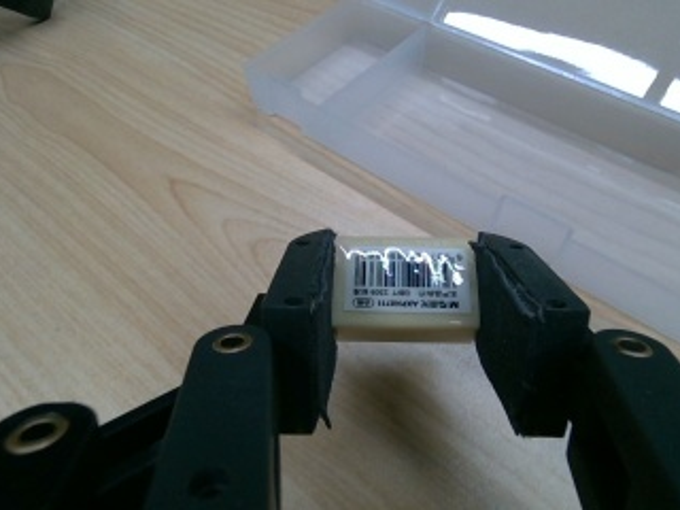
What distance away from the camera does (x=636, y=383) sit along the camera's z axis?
6.0 centimetres

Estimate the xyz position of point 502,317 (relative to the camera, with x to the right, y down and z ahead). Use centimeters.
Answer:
(3.0, 1.1, 8.2)

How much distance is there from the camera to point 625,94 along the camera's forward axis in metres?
0.16

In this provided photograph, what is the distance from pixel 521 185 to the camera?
0.17m

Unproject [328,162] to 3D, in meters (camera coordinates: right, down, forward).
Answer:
(-0.004, -0.036, 0.180)

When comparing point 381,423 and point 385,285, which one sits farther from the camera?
point 381,423

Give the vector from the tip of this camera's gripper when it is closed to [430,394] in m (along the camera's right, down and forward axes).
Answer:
(0.010, 0.032, 0.015)

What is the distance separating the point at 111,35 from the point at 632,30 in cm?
23.9

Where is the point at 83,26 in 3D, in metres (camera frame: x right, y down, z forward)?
(-0.133, -0.119, 0.247)

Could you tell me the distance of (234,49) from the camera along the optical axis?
0.747 ft

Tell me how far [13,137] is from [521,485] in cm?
22.7

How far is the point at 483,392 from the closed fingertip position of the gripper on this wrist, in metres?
0.04

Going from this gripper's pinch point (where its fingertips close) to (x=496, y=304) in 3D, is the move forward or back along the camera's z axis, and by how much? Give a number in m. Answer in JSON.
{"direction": "back", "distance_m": 0.026}

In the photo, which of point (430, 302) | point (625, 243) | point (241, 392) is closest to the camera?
point (241, 392)

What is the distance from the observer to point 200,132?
7.62 inches

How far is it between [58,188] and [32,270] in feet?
0.12

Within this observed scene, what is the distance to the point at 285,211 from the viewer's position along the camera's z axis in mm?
167

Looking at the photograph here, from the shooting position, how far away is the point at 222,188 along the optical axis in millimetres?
175

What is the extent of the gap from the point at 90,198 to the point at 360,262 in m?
0.12

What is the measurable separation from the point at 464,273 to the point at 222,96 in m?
0.15

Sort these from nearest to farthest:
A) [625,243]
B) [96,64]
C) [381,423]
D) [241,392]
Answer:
[241,392], [381,423], [625,243], [96,64]

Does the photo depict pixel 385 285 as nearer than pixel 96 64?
Yes

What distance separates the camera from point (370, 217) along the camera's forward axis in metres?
0.16

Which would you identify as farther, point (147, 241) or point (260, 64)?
point (260, 64)

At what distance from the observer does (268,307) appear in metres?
0.07

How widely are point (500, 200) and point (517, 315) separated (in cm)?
7.3

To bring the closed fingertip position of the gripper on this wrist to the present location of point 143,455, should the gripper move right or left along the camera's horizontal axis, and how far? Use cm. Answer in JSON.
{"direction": "left", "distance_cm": 4.2}
